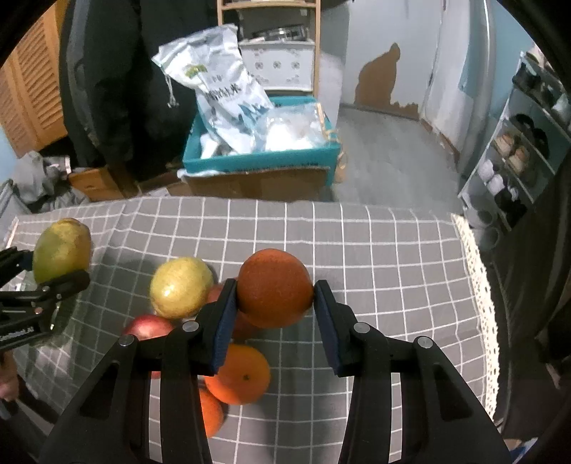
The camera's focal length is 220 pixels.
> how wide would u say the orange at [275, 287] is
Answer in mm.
37 millimeters
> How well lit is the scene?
Brightly and fairly evenly lit.
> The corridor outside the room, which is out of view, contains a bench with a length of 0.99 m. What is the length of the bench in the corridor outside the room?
The bench in the corridor is 0.99 m long.
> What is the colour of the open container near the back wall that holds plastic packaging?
The container is teal.
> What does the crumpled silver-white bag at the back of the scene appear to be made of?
Thin plastic or foil.
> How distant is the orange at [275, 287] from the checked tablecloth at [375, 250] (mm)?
230 millimeters
